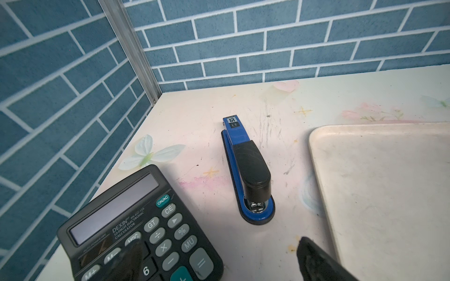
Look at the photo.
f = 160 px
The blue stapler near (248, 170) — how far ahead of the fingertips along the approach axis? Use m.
0.069 metres.

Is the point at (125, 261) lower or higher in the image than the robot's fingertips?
Lower.

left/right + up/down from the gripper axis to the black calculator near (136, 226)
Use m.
0.090 metres to the left, 0.058 metres down.

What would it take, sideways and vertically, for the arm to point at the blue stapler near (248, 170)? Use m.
0.031 metres to the right, 0.004 metres up.

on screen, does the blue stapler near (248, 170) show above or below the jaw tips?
Above.

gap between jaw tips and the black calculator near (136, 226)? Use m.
0.124 metres.

